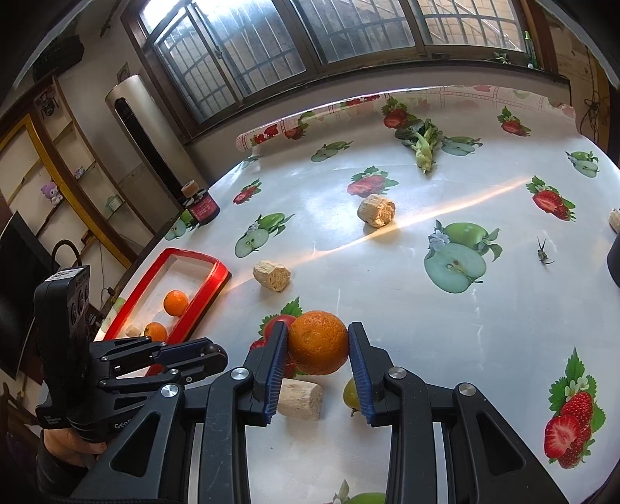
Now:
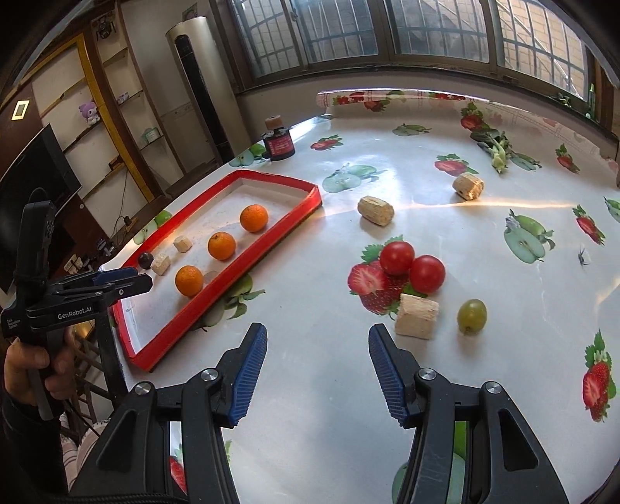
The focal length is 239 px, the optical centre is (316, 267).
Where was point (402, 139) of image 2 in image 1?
[318, 166]
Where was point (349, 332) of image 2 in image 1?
hidden
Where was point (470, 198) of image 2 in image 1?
[380, 225]
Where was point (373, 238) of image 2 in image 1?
[270, 307]
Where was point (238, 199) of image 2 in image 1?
[170, 278]
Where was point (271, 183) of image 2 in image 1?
[192, 259]
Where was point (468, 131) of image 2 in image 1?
[393, 130]
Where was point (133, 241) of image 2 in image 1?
[101, 329]
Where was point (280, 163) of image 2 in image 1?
[206, 228]
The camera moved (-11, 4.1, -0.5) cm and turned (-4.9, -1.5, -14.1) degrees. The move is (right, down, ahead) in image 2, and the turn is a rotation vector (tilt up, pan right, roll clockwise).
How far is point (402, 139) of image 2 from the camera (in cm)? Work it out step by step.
Match in image 1: (318, 166)
Lens distortion: too large to triangulate
Estimated depth ≈ 41.8 cm
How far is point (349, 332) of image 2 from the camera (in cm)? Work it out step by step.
Match in image 1: hidden, so can't triangulate
Estimated depth ≈ 18.9 cm
